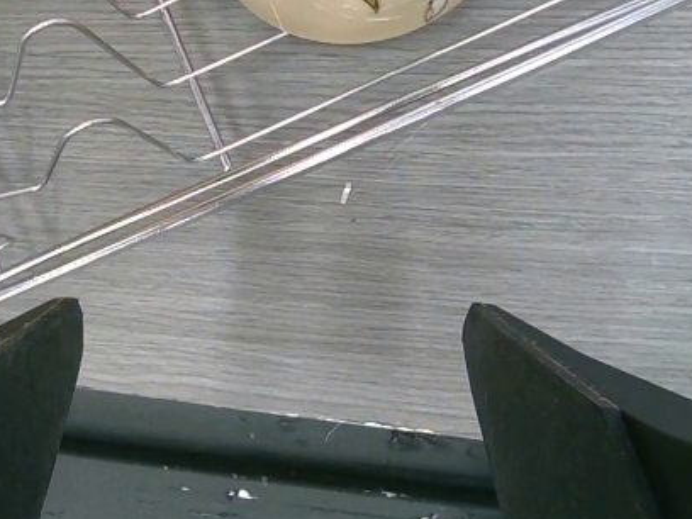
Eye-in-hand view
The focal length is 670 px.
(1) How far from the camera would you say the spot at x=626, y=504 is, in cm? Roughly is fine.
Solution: Roughly 8 cm.
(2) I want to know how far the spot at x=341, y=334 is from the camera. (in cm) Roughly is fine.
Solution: It's 28 cm away.
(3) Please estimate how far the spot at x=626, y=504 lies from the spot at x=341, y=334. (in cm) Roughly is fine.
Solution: Straight line: 20 cm.
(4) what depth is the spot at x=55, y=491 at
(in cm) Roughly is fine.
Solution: Depth: 30 cm.
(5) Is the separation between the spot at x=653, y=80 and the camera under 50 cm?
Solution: Yep
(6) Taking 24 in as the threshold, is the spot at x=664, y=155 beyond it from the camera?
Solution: Nope
